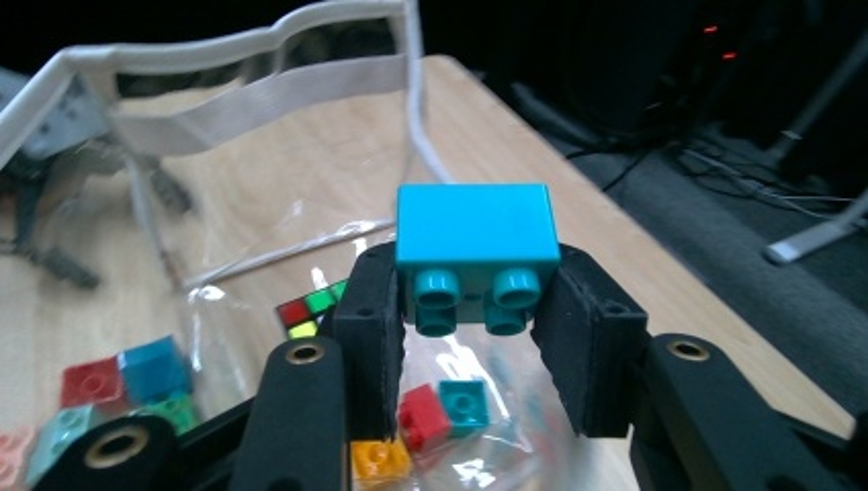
- More than 4 centimeters wide: is that true of the turquoise brick located at (478, 256)? Yes or no?
- no
- What's the distance from my viewpoint to the turquoise brick located at (478, 256) (centimeters)?
- approx. 7.5 centimeters
